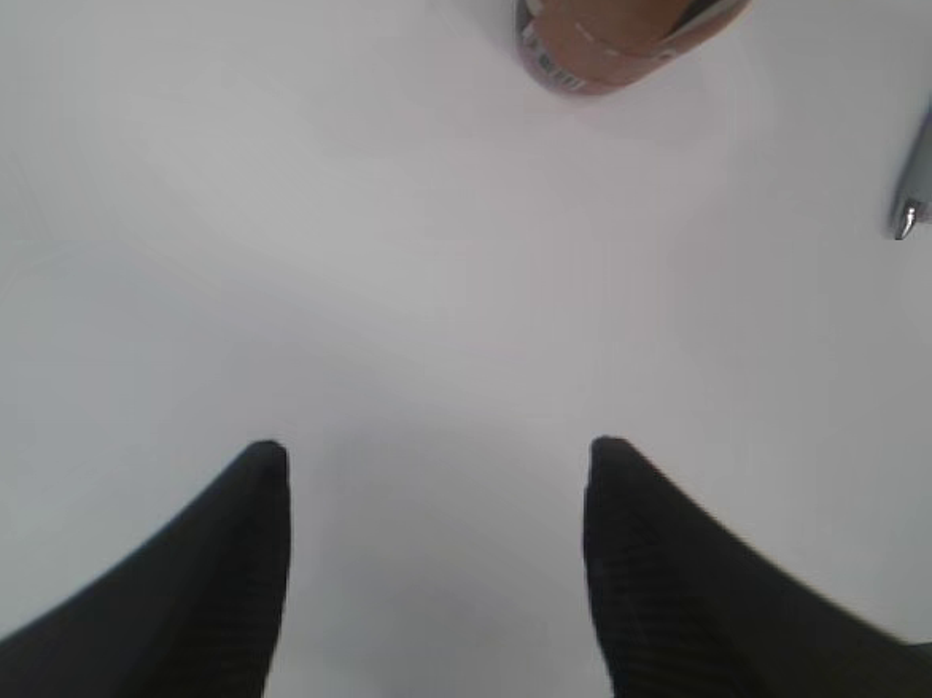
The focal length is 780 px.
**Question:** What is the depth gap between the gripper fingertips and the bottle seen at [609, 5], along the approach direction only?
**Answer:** 13.6 cm

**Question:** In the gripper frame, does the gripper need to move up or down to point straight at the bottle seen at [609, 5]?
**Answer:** up

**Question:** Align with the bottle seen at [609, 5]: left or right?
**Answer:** right

